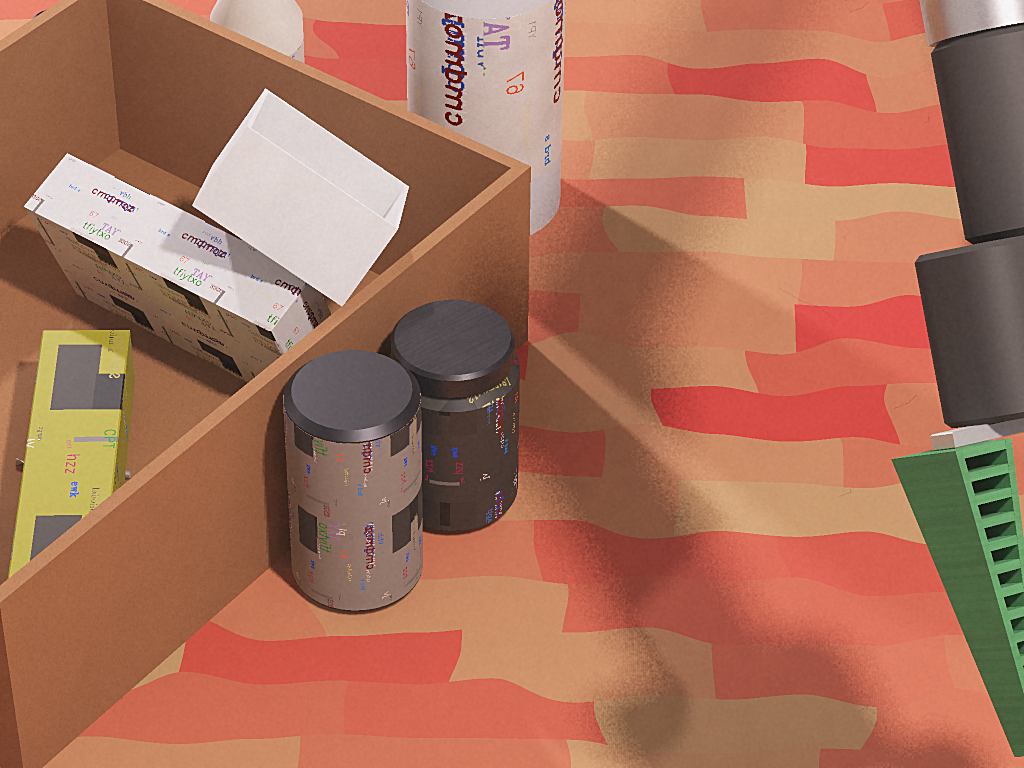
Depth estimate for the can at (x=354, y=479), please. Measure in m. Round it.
Around 1.4 meters
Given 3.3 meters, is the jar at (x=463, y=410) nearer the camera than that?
Yes
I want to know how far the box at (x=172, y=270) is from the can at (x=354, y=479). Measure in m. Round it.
Around 0.2 meters
